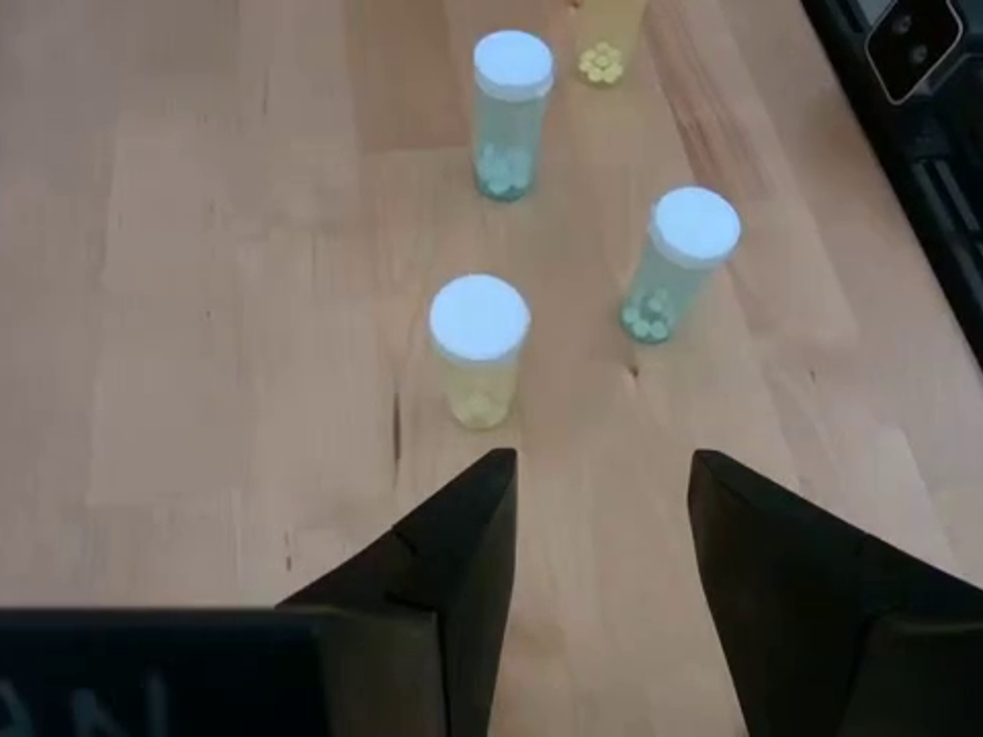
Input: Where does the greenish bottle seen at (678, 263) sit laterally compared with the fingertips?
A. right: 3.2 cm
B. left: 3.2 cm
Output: A. right: 3.2 cm
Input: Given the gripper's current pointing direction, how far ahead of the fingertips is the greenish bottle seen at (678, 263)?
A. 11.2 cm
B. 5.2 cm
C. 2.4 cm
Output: A. 11.2 cm
